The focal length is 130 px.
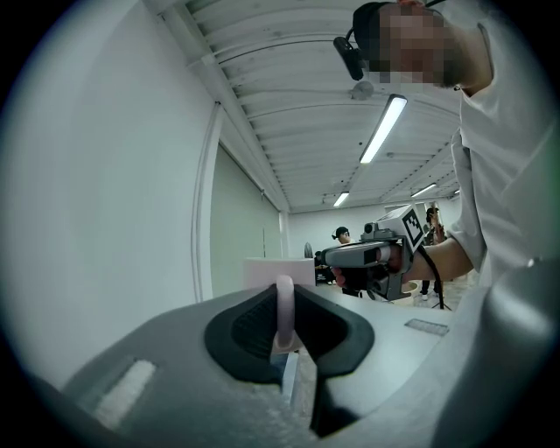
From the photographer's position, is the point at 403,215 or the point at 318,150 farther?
the point at 318,150

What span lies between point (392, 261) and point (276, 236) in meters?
3.70

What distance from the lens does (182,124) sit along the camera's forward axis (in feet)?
1.99

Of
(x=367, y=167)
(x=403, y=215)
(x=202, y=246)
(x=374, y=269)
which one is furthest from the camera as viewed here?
(x=367, y=167)

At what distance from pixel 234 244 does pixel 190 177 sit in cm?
100.5

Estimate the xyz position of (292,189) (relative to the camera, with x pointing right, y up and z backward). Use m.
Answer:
(0.321, 0.905, -3.578)

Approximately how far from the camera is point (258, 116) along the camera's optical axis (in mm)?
1371

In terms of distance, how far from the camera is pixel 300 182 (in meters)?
3.21

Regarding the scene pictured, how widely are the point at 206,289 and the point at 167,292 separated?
24.5 cm

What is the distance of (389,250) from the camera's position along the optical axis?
0.530ft

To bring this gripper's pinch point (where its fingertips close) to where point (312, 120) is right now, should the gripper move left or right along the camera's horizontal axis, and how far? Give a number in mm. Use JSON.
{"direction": "right", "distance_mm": 407}

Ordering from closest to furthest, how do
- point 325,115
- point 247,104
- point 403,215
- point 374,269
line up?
point 403,215, point 374,269, point 247,104, point 325,115

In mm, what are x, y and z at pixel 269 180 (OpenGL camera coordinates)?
(-241, 836, -2586)

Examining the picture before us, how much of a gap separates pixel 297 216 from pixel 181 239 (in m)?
4.57

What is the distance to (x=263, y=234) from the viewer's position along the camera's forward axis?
8.902 ft

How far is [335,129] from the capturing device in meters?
1.60

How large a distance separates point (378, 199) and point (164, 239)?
5.82 metres

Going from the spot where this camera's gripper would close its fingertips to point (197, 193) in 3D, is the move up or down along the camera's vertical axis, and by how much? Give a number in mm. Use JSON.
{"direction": "up", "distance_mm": 234}

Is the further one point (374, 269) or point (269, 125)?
point (269, 125)

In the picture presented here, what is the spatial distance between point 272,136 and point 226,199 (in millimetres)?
1145

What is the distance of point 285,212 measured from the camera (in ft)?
15.60

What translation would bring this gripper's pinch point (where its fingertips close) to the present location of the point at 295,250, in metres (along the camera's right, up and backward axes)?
(0.496, -0.960, -4.479)

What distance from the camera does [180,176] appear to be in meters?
0.64

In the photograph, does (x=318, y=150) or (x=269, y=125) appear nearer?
(x=269, y=125)

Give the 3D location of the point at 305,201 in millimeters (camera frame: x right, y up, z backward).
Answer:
(865, 716, -4539)

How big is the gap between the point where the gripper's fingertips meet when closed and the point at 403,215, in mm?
189

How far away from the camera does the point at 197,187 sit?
75.7 centimetres
